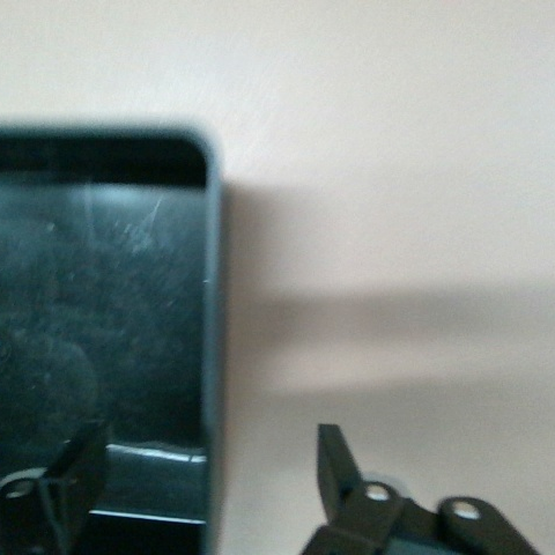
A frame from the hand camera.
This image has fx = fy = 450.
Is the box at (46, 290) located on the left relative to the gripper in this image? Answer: yes
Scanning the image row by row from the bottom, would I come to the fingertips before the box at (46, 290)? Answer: yes
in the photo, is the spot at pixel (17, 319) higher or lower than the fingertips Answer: higher
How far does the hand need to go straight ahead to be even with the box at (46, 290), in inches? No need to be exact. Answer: 5 in
